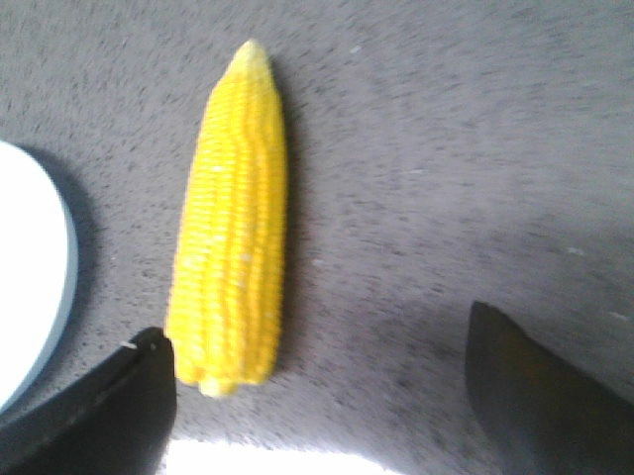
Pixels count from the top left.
the corn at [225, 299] left-right relation to gripper: left
gripper advance to level with the plate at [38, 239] (centimetres): 16.4
sideways offset of the plate from fingertips (centimetres): left 16.3
camera depth of the corn (centimetres): 20.8
